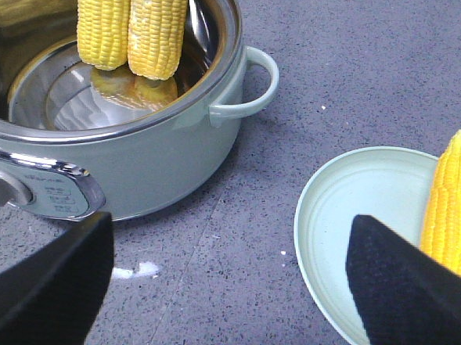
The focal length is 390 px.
- How far would my fingertips travel in a straight line to get to the side handle located at 258,80? Answer in centimetres. A rough figure will do. Number only.
= 36
- Is the green plate located at 352,197 beyond where the jaws end up after a 50 centimeters advance along their pointing direction? Yes or no?
= no
- What lateral offset do the fingertips have to make up to be aligned with the green plate located at 352,197? Answer in centimetres. A rough figure will do. Number only. Use signs: + is right.
= 11
